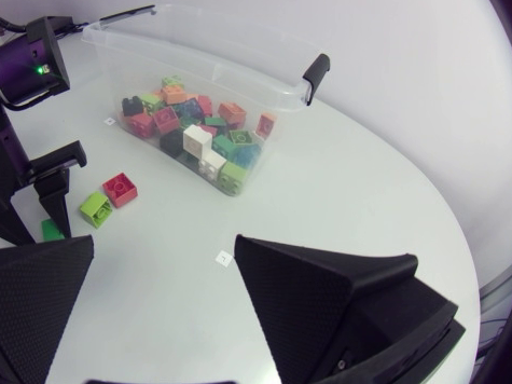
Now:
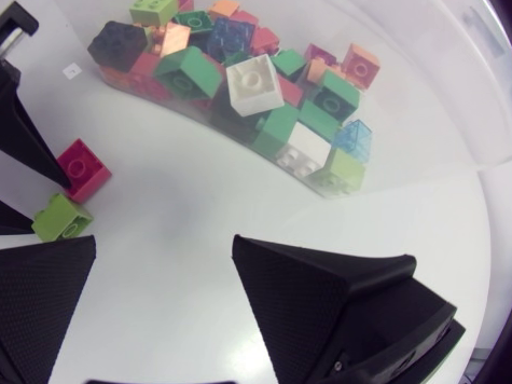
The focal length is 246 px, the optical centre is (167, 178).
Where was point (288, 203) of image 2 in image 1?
[206, 200]
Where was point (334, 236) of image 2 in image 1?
[244, 214]
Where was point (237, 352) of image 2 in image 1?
[193, 292]
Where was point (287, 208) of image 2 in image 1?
[206, 203]
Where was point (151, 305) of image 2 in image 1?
[131, 266]
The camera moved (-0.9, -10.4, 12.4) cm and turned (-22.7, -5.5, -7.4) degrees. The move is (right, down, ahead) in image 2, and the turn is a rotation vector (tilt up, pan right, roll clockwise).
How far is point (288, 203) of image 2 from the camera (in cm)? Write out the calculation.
Match in image 1: (206, 200)
Lens distortion: too large to triangulate
Depth by eye ≈ 17.1 cm
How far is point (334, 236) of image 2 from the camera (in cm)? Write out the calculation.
Match in image 1: (244, 214)
Lens distortion: too large to triangulate
Depth by eye ≈ 16.1 cm
